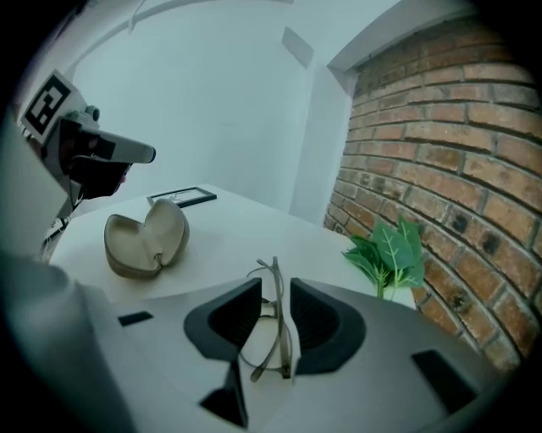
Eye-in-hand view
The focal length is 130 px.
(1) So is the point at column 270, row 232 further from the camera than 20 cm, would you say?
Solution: yep
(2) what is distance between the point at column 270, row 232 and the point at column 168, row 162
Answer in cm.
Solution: 76.3 cm
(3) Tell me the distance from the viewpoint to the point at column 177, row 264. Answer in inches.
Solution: 6.3 in
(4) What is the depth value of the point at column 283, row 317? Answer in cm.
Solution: 12.1 cm
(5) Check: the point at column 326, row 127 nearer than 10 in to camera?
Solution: nope
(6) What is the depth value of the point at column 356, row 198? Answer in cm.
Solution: 43.5 cm
